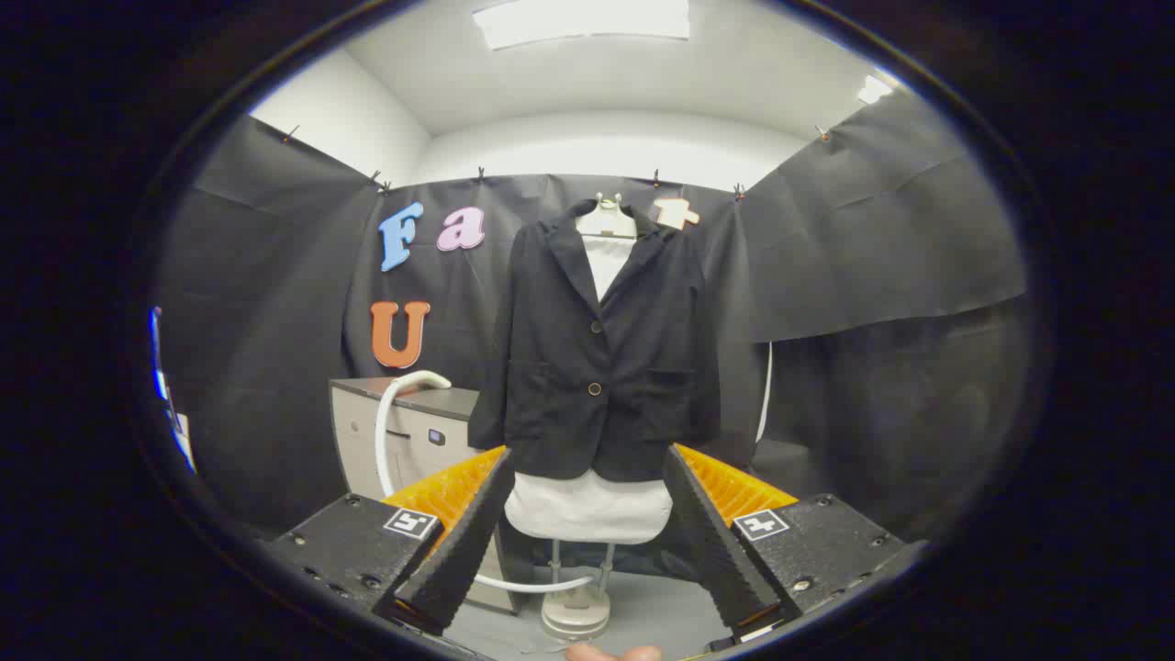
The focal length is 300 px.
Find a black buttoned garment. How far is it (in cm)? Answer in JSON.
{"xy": [601, 365], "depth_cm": 51.7}
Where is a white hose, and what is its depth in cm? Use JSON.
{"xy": [422, 377], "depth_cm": 72.4}
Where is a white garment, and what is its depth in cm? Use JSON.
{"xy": [585, 508], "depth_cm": 45.6}
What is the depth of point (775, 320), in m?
0.872
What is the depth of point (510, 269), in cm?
60.0
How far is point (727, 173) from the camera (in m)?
1.194
